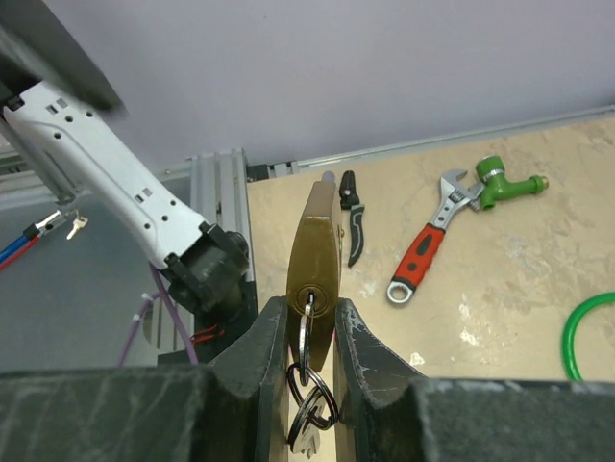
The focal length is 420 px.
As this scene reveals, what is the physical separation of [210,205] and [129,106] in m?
0.189

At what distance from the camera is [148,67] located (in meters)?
0.591

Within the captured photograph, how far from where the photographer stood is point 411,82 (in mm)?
669

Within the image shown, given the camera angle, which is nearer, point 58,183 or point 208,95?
point 208,95

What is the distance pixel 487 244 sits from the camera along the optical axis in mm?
570

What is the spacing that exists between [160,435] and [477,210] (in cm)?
63.4

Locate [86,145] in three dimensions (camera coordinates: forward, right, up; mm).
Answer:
(376, -197, 76)

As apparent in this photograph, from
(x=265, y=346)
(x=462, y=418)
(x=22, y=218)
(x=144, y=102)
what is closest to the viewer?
(x=462, y=418)

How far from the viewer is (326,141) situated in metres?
0.737

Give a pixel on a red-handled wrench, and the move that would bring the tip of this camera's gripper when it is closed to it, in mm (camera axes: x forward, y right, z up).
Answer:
[428,250], offset (409, 160, 2)

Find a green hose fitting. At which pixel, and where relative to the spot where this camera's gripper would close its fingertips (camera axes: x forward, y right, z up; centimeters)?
[500, 177], offset (45.6, 28.1, 10.6)

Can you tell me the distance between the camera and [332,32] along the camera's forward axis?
590 mm

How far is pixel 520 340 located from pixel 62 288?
609 mm

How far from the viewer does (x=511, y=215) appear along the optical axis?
59.6 cm

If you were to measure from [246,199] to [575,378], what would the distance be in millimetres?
495

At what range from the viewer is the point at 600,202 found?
1.941ft

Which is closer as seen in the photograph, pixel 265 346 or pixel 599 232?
pixel 265 346

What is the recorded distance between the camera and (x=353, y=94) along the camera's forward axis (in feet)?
2.205

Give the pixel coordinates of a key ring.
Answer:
(311, 398)

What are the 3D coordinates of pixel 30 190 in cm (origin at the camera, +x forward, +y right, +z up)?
(71.9, -47.2, 6.9)
